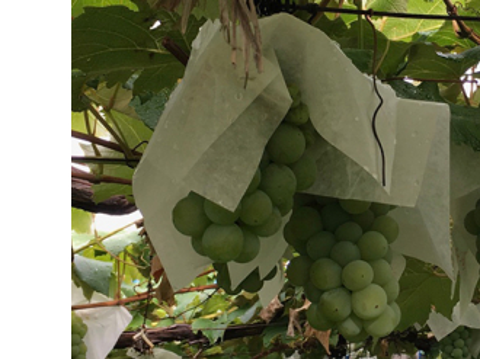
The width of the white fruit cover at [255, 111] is 28.9 centimeters.
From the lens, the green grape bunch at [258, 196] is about 88.9 centimeters away.
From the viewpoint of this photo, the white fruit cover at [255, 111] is 89.3 centimeters away.
